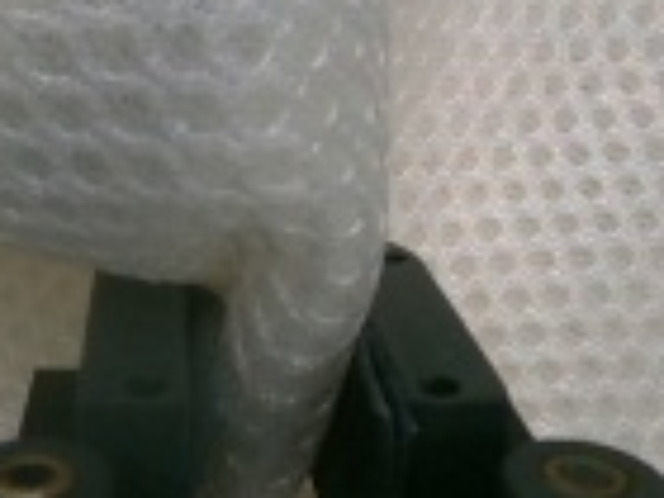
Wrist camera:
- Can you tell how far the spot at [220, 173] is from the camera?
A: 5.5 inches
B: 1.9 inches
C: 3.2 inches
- C
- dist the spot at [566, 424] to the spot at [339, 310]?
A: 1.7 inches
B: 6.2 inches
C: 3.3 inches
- A
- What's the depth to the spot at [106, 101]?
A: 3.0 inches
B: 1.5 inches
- A
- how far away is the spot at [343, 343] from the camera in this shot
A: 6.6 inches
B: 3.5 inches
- B
